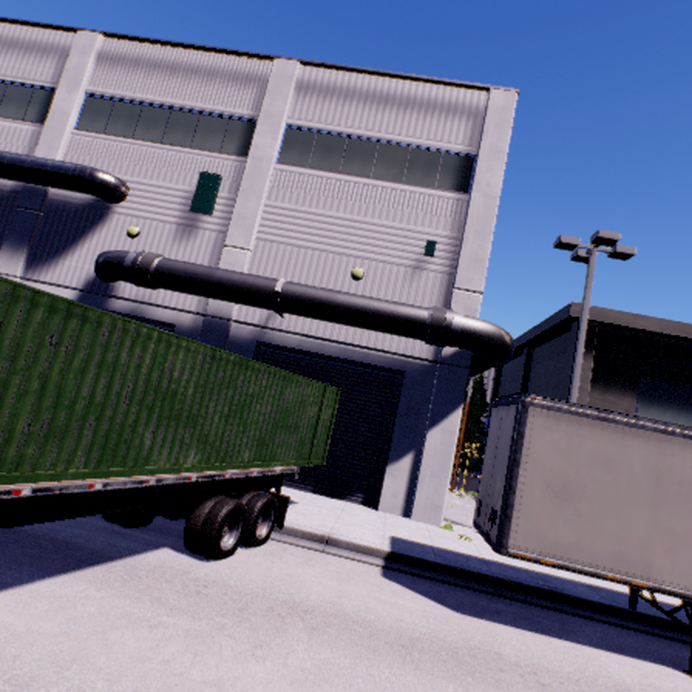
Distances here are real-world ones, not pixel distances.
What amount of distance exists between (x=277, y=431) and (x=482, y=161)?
464 inches

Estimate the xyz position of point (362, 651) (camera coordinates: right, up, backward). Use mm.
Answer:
(227, -4077, -6791)

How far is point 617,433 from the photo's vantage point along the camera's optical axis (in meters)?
8.81

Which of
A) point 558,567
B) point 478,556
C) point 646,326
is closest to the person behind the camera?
point 558,567

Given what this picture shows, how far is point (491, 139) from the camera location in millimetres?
16820

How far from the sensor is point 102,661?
534cm

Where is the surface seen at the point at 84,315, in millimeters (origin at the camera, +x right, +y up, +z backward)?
(-3180, 378, -6074)

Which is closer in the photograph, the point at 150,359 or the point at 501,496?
the point at 150,359

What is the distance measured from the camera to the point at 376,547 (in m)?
11.1

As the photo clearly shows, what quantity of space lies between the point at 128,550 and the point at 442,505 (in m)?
9.48

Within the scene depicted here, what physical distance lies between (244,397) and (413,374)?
768 cm

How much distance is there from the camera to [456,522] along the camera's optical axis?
1732 cm

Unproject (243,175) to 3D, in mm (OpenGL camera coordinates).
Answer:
(-3639, 6108, -17460)

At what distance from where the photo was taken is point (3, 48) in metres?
19.4

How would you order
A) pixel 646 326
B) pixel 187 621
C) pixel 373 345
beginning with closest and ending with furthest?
1. pixel 187 621
2. pixel 373 345
3. pixel 646 326

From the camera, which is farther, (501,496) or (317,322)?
(317,322)

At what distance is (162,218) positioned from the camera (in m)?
17.7

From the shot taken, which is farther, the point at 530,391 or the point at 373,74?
the point at 530,391

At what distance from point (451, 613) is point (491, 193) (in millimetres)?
12899

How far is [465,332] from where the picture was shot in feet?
48.0

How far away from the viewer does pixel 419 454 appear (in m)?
15.7

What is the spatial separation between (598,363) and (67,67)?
27411mm

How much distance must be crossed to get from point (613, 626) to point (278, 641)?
293 inches
